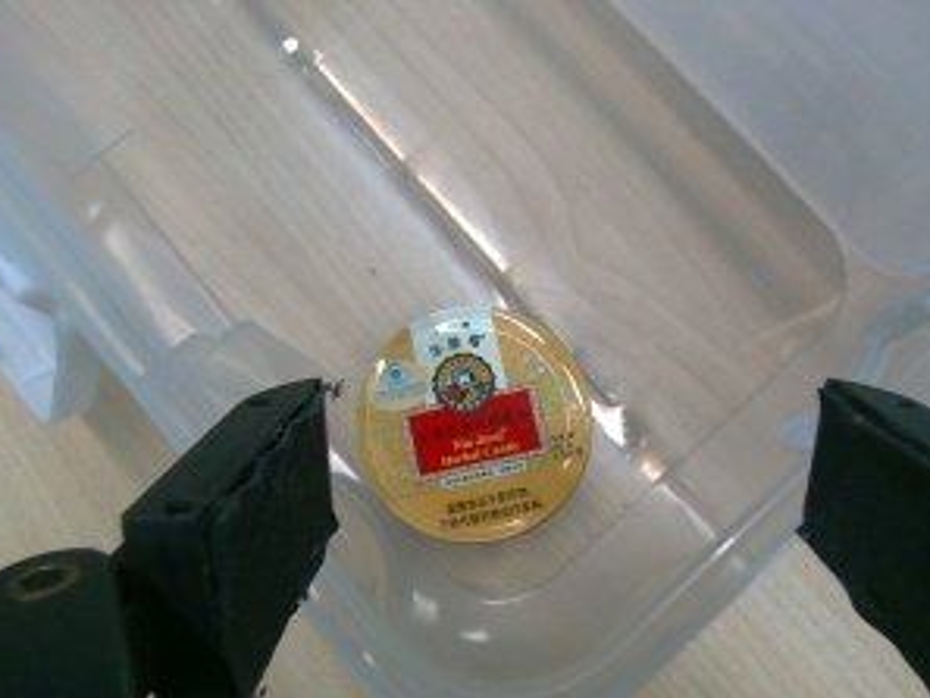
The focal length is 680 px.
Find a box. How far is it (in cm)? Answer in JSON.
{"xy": [784, 192], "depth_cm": 23.6}
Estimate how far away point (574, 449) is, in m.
0.195
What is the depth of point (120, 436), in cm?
22.1
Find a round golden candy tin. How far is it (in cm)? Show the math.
Location: (474, 408)
Edges: (358, 424), (590, 424)
Size in pixels = 590 - 358 = 232 px
Actual size ≈ 6.7 cm
Distance = focal length * actual size / size in pixels = 680 * 6.7 / 232 = 19.6 cm
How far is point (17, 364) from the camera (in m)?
0.169
